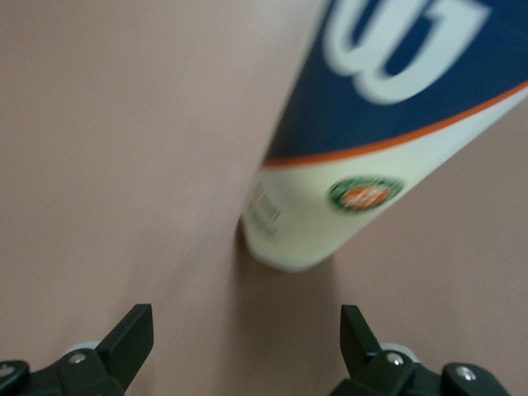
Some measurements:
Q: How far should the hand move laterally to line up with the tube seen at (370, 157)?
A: 4.7 centimeters to the right
